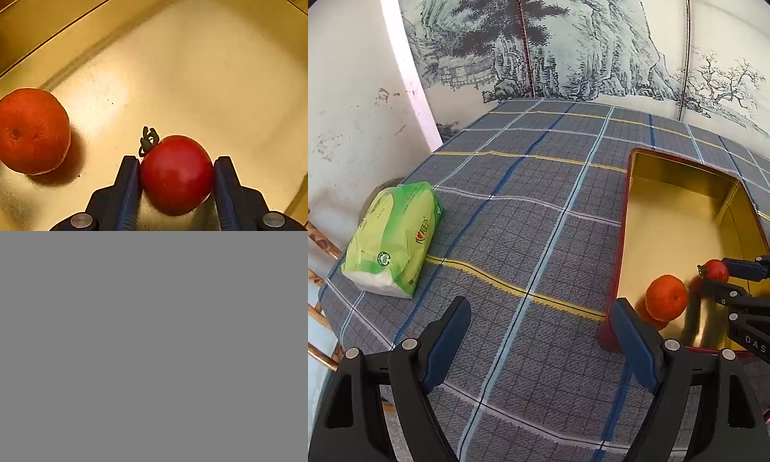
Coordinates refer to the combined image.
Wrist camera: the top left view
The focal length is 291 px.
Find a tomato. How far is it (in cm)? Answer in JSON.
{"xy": [177, 174], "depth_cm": 10.3}
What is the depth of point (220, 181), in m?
0.100
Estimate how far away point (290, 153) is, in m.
0.145
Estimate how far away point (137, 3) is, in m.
0.184
